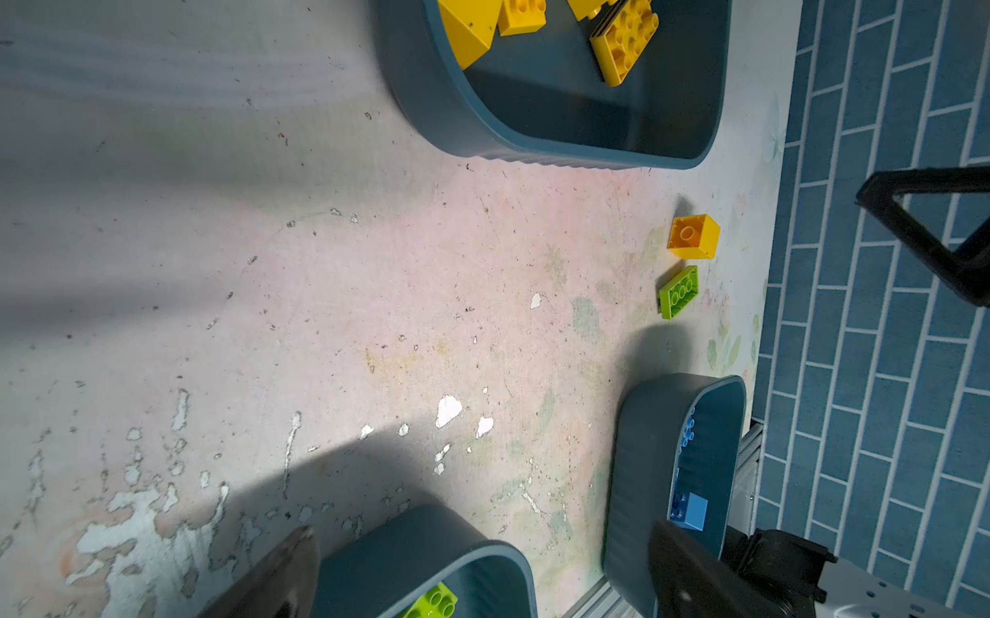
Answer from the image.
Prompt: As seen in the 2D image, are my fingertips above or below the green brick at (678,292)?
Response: Below

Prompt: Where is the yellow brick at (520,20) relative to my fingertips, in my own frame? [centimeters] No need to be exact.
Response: Right 2 centimeters, then up 15 centimeters, then forward 19 centimeters

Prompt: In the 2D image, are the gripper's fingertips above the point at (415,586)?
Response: Yes

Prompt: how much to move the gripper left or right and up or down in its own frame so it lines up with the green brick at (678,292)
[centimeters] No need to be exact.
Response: Right 22 centimeters, then down 4 centimeters

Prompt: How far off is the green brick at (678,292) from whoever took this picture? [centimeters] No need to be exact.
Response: 38 centimeters

